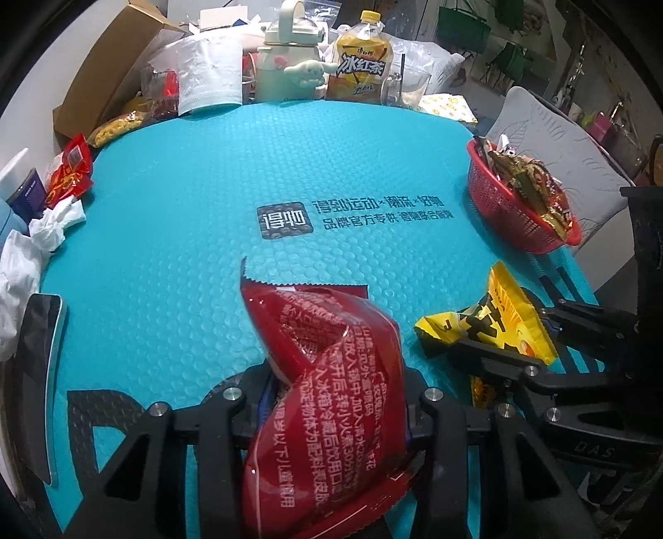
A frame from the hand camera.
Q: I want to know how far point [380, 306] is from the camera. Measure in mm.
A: Around 159 millimetres.
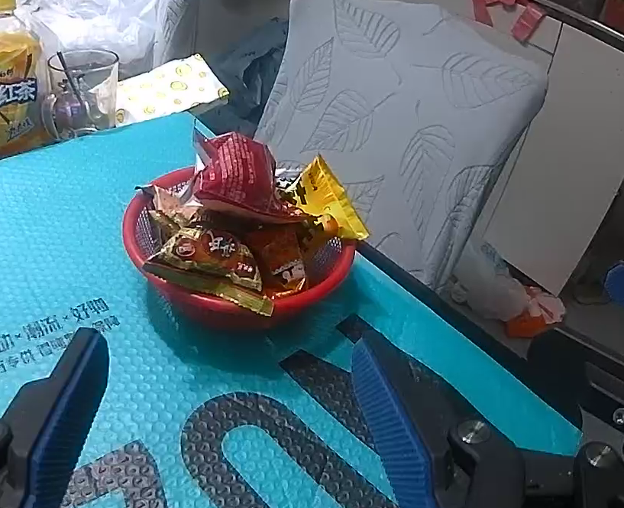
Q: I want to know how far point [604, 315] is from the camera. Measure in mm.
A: Around 1673 millimetres.
